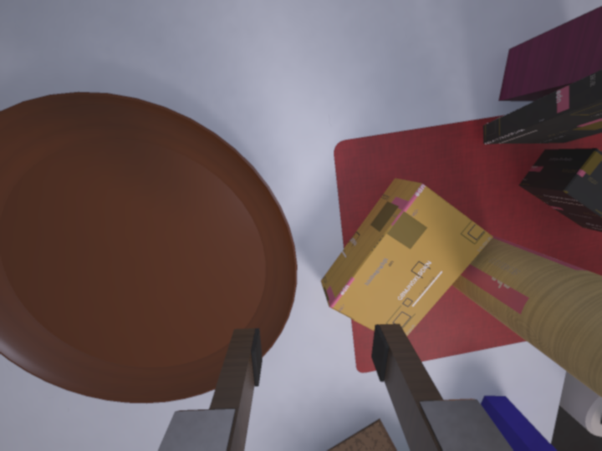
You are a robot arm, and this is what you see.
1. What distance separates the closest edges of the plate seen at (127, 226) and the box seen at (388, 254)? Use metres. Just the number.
0.02
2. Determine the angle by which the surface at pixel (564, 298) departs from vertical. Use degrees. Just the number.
0
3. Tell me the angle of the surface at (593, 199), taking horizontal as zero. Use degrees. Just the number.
0
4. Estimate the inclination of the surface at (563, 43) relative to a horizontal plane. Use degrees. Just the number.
90
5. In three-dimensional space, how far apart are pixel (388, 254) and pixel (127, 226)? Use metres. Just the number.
0.19
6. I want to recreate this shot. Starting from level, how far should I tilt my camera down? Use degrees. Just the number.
73
